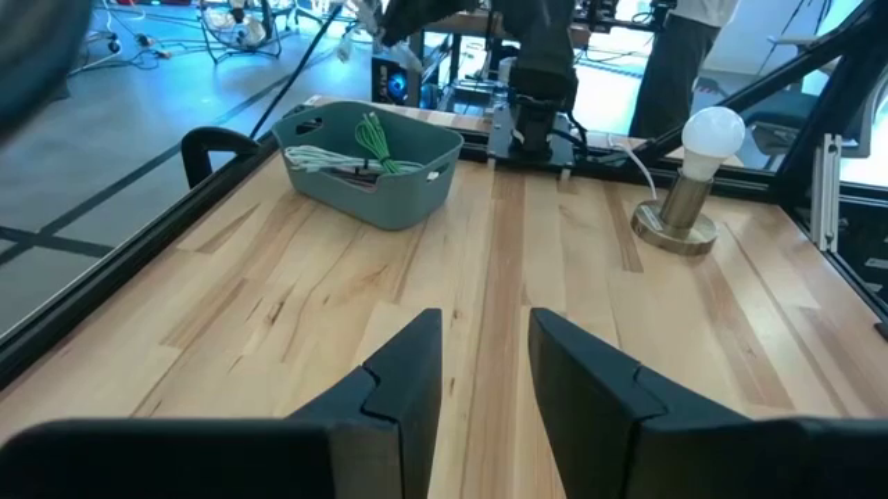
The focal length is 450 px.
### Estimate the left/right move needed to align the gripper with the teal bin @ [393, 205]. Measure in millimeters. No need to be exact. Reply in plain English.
The TCP must translate sideways to align with the teal bin @ [393, 205], by 69 mm left.

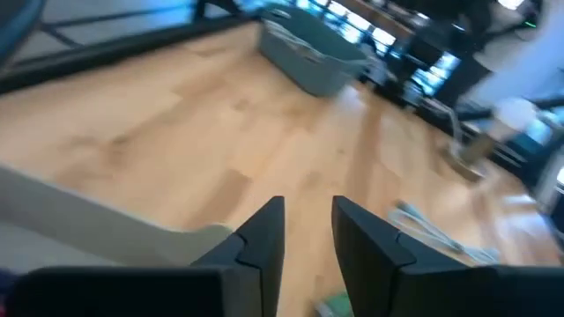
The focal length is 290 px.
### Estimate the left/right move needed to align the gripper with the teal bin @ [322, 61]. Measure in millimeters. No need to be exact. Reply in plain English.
The TCP must translate sideways to align with the teal bin @ [322, 61], by 50 mm right.

